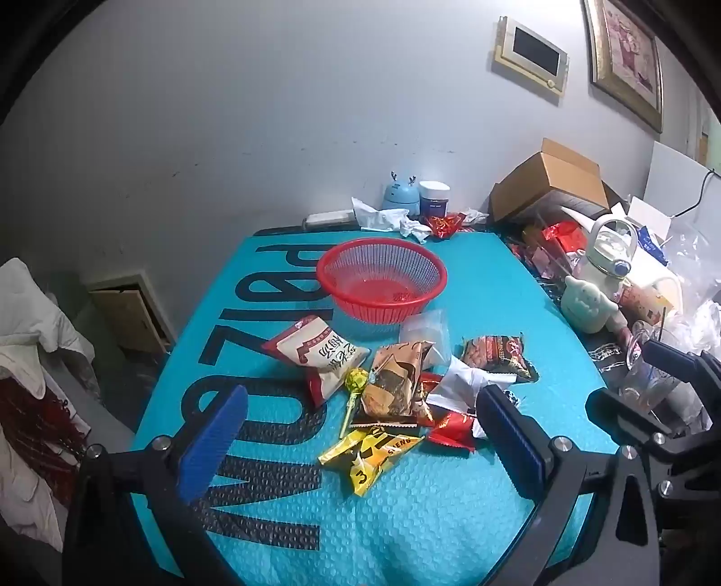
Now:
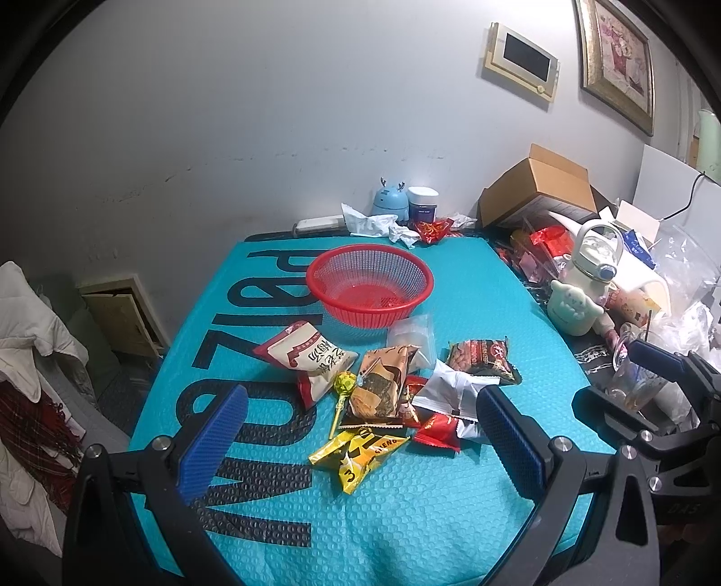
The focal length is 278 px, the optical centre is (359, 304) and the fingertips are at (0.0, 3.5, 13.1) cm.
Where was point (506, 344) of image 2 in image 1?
[522, 340]
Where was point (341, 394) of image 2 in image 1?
[352, 392]
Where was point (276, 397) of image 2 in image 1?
[285, 395]
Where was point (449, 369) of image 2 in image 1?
[464, 366]
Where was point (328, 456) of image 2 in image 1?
[339, 456]
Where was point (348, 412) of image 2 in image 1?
[360, 410]
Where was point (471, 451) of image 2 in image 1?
[485, 451]
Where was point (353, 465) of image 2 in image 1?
[365, 466]
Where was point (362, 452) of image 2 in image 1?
[375, 452]
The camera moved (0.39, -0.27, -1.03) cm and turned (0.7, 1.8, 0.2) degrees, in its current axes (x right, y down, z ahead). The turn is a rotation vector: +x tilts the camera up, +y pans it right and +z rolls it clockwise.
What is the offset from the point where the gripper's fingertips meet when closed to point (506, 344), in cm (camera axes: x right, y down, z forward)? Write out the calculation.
Match in image 1: (522, 340)
Lens distortion: too large to triangulate
Depth by eye ≈ 29.9 cm
Right of the camera ≈ 17.8 cm
Down from the camera ≈ 4.7 cm
Offset = (right, down, depth) − fingertips = (17.8, 4.7, 29.9) − (0.0, 3.5, 13.1) = (17.8, 1.2, 16.8) cm
Between the fingers? no
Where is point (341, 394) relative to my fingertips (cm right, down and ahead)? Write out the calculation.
Match in image 1: (352, 392)
Lens distortion: small
Without the rotation = (352, 392) rotated by (-0.7, -1.8, -0.2) degrees = (344, 396)
Shift in x = 344 − 341 = 3 px, too small to triangulate
Depth by eye ≈ 28.5 cm
Right of the camera ≈ -1.9 cm
Down from the camera ≈ 9.6 cm
Offset = (right, down, depth) − fingertips = (-1.9, 9.6, 28.5) − (0.0, 3.5, 13.1) = (-1.9, 6.1, 15.4) cm
Between the fingers? no
